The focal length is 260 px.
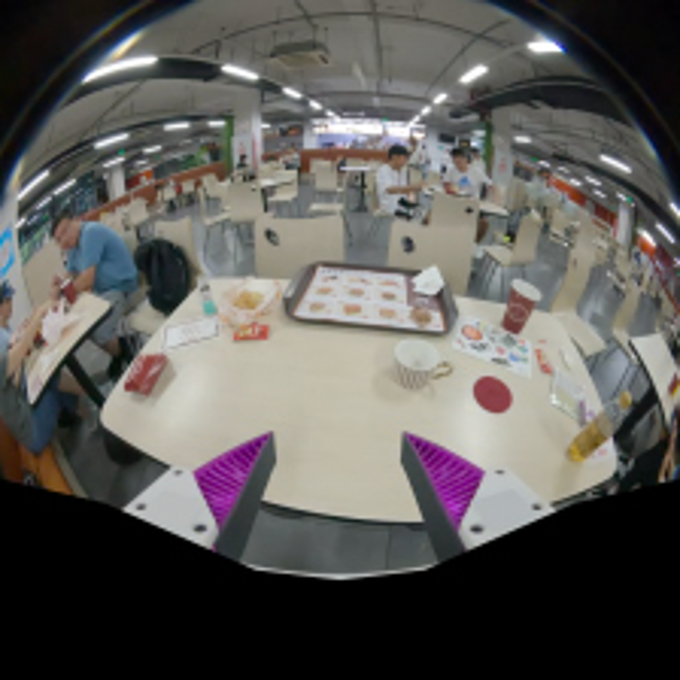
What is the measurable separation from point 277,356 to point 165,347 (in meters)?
0.298

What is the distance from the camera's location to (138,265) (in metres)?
1.010

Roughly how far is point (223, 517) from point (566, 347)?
2.776ft

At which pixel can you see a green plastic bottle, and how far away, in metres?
[210,308], 0.615 metres

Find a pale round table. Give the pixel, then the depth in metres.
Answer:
[320,411], 0.436 metres

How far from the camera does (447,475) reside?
0.320 feet

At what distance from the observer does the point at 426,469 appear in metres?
0.103

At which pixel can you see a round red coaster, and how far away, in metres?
(493, 393), 0.458 metres

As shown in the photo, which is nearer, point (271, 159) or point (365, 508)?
point (365, 508)

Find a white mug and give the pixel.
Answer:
[417,365]

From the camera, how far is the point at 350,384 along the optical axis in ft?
1.581

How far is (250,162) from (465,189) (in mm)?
5489

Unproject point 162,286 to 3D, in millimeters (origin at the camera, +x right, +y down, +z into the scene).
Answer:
(-892, -257, 1081)

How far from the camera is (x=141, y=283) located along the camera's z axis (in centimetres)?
127.1

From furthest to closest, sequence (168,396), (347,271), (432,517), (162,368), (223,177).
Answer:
(223,177) → (347,271) → (162,368) → (168,396) → (432,517)

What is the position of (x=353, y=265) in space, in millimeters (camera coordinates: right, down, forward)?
(37, -227, 804)

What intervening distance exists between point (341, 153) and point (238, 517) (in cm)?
723.7

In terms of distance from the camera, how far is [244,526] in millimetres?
76

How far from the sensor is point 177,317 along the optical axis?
2.064ft

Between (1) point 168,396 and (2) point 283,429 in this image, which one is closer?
(2) point 283,429

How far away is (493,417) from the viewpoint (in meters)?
0.416

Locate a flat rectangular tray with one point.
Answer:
(368,295)
